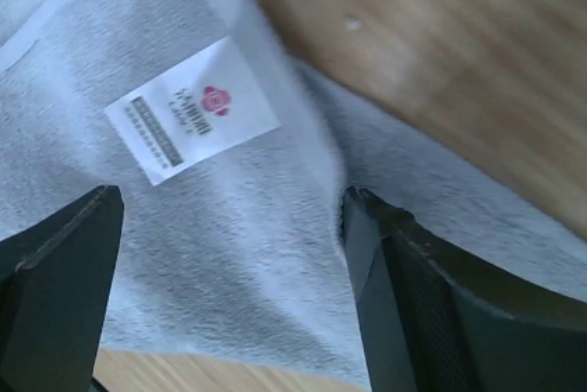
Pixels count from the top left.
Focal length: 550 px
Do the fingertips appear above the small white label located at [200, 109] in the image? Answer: no
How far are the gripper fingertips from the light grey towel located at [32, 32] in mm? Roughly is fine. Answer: 91
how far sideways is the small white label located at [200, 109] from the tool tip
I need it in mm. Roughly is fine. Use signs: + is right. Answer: -10
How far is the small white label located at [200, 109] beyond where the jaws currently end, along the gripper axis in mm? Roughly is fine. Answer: 30
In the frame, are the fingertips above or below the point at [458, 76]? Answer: below
